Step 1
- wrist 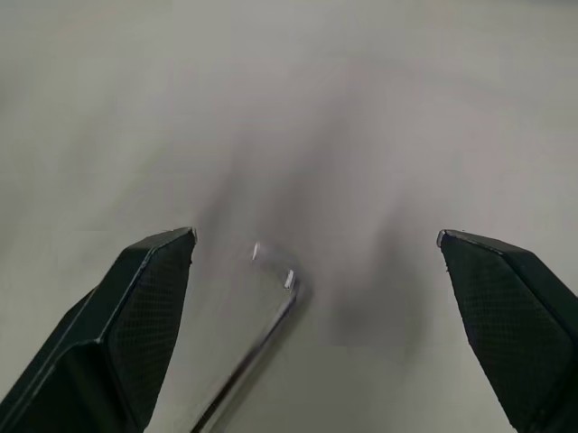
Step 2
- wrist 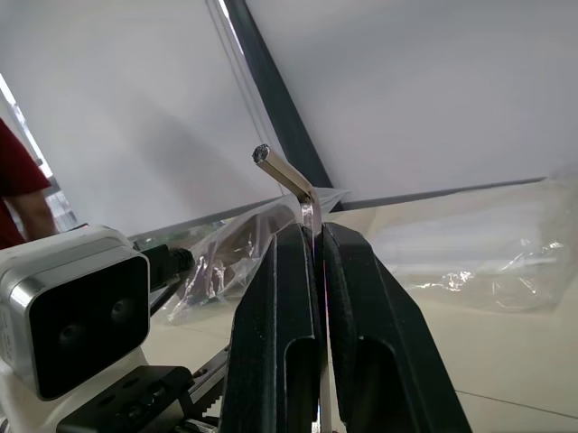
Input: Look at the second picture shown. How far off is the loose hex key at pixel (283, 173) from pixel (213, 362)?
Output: 11.0cm
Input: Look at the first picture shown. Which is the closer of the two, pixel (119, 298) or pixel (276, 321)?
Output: pixel (119, 298)
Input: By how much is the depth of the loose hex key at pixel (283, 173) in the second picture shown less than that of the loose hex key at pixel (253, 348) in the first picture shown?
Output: 4.6cm
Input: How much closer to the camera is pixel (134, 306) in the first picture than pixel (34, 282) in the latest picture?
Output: 3.8cm
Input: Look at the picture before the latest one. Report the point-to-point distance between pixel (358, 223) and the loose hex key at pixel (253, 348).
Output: 6.8cm
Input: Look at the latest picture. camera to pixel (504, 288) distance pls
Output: 29.5cm
